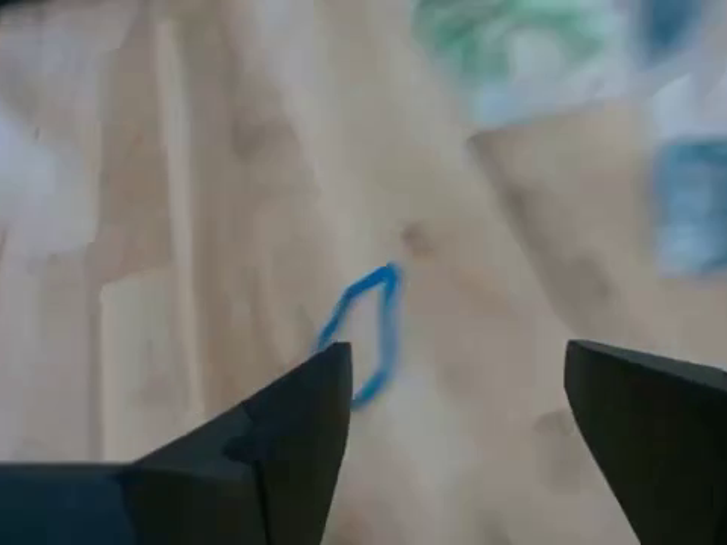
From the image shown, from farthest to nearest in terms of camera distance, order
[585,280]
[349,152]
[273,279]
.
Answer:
[349,152], [273,279], [585,280]

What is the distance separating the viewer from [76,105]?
1.243ft

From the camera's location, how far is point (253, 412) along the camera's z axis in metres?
0.075

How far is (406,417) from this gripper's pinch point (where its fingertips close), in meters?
0.115

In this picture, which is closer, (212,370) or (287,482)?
(287,482)

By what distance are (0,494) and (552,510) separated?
19.1 cm

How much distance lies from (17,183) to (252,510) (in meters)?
0.362

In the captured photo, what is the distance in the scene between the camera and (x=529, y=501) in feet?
0.611

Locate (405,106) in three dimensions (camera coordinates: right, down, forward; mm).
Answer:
(28, -106, 314)

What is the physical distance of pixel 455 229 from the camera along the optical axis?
0.259 m

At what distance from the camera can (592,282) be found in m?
0.227

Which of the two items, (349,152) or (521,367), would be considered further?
(349,152)

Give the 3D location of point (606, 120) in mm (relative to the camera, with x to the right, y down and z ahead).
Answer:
(144, -90, 277)

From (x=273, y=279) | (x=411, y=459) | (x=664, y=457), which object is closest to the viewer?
(x=664, y=457)

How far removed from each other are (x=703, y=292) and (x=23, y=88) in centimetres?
48.3

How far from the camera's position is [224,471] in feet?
0.193

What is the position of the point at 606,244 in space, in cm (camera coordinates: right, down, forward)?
(12.3, -1.4, 23.6)

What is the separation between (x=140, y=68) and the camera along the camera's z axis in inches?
15.33

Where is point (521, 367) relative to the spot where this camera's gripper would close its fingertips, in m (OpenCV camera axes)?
(0.050, 0.023, 0.107)

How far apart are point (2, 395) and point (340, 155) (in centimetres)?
21.6

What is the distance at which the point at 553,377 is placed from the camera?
0.209m

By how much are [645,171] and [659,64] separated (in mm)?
93

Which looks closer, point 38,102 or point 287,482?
point 287,482

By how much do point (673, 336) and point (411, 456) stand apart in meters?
0.128

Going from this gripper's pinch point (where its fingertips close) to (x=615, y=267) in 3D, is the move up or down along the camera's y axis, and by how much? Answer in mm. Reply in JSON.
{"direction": "up", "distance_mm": 22}

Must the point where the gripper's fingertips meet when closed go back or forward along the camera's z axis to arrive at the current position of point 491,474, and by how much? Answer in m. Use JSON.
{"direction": "forward", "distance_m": 0.087}

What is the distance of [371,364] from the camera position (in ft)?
0.753
